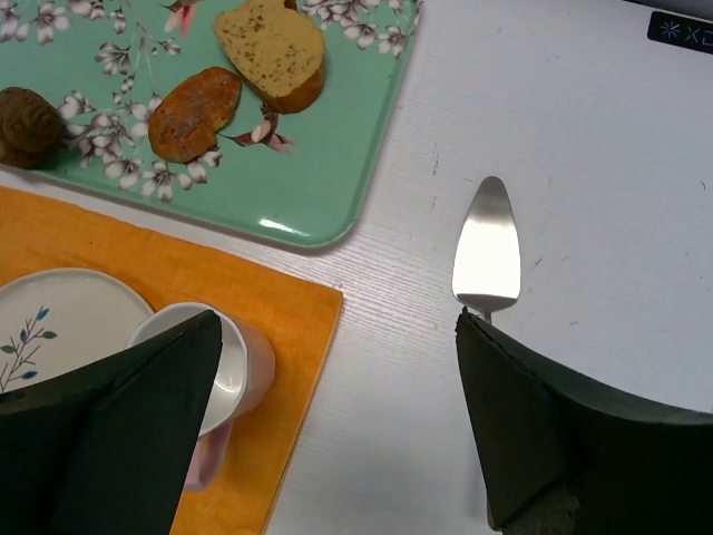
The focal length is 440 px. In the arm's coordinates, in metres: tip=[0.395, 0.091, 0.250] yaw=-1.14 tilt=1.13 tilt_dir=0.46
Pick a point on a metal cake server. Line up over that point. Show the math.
Metal cake server: at (486, 266)
Going straight down, the gripper lands at: (361, 358)
Error right in the picture ≈ 0.110 m
Error up in the picture ≈ 0.081 m
Picture right, in the arm's axes = (cos(yaw), sin(yaw)) = (cos(-1.14), sin(-1.14)) = (0.418, -0.909)
Picture up, in the arm's axes = (-sin(yaw), cos(yaw)) = (0.909, 0.418)
Move = error right · picture right + error up · picture up = 0.110 · (0.418, -0.909) + 0.081 · (0.909, 0.418) = (0.120, -0.066) m
Target = tip + move = (0.395, 0.091) + (0.120, -0.066) = (0.515, 0.025) m
Distance to move = √(0.120² + (-0.066)²) = 0.137 m
Lined up before the move (within 0.02 m)? 0.137 ≥ 0.02, so no
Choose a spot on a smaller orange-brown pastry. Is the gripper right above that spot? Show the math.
Smaller orange-brown pastry: at (202, 105)
Going straight down, the gripper lands at: (361, 358)
Error right in the picture ≈ -0.153 m
Error up in the picture ≈ 0.232 m
Picture right, in the arm's axes = (cos(yaw), sin(yaw)) = (cos(-1.14), sin(-1.14)) = (0.418, -0.909)
Picture up, in the arm's axes = (-sin(yaw), cos(yaw)) = (0.909, 0.418)
Move = error right · picture right + error up · picture up = -0.153 · (0.418, -0.909) + 0.232 · (0.909, 0.418) = (0.147, 0.236) m
Target = tip + move = (0.395, 0.091) + (0.147, 0.236) = (0.542, 0.327) m
Distance to move = √(0.147² + 0.236²) = 0.278 m
Lined up (within 0.02 m)? 0.278 ≥ 0.02, so no
